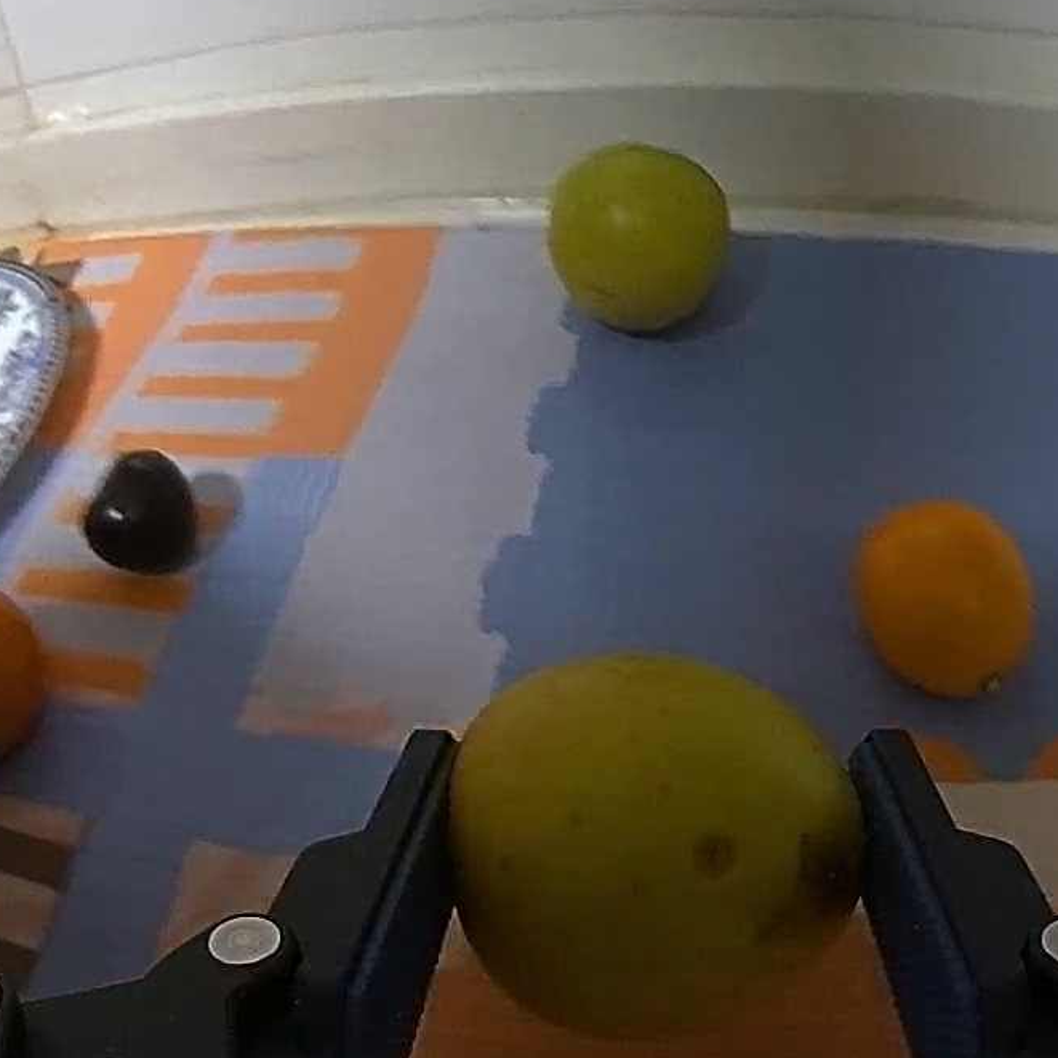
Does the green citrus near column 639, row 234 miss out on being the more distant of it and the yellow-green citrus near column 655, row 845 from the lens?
no
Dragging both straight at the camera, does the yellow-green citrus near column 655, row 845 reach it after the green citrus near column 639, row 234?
no
